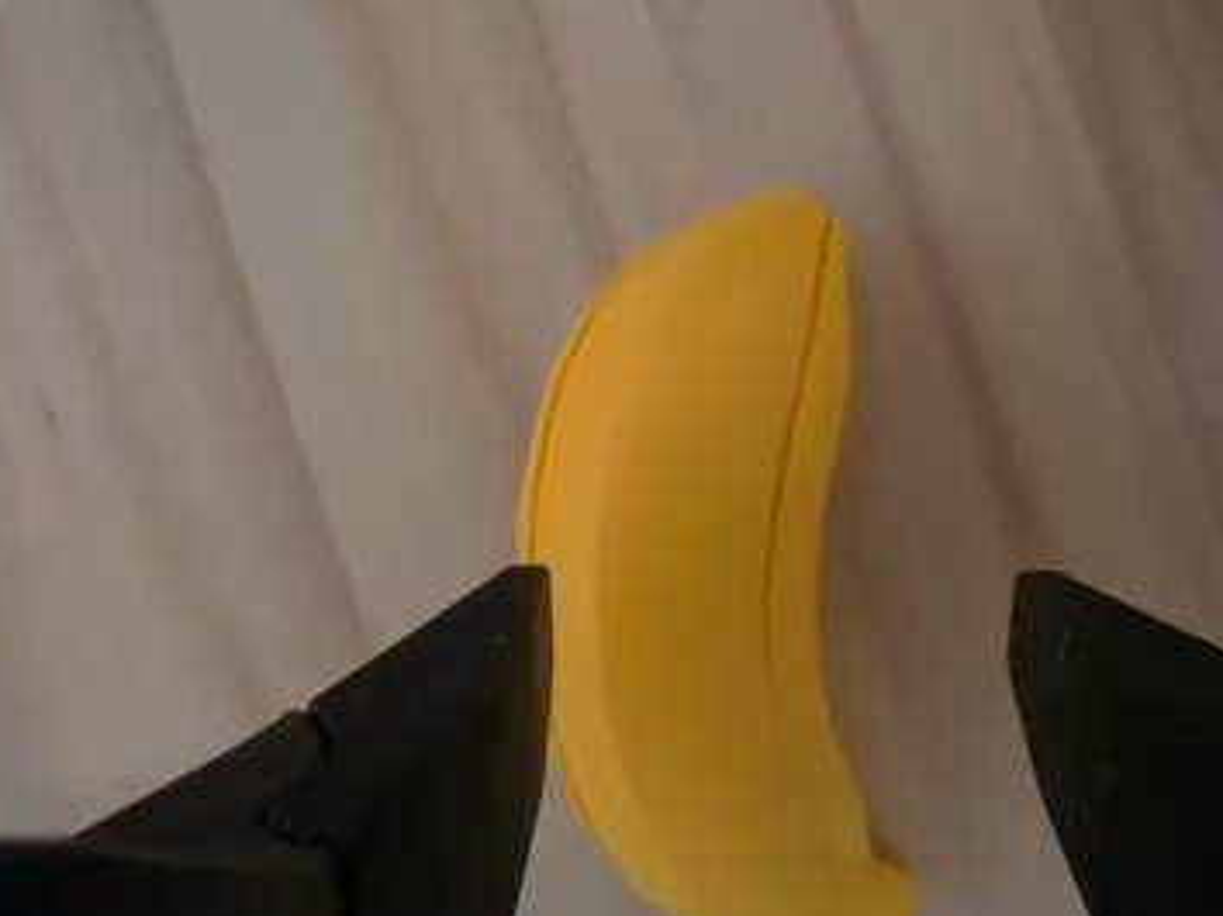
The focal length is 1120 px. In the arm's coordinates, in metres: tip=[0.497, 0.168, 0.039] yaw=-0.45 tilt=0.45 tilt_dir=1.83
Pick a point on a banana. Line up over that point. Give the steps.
Banana: pixel (716, 582)
Where the gripper would land: (828, 598)
Offset right in the image ≈ -0.011 m
Offset up in the image ≈ 0.002 m
Image right, in the arm's axes = (cos(yaw), sin(yaw)) = (cos(-0.45), sin(-0.45)) = (0.900, -0.435)
Image up, in the arm's axes = (-sin(yaw), cos(yaw)) = (0.435, 0.900)
Move = offset right × image right + offset up × image up = -0.011 × (0.900, -0.435) + 0.002 × (0.435, 0.900) = (-0.009, 0.007) m
New position = tip + move = (0.497, 0.168) + (-0.009, 0.007) = (0.488, 0.175) m
Distance to move = √((-0.009)² + 0.007²) = 0.011 m
Already lined up (within 0.02 m)? 0.011 < 0.02, so yes
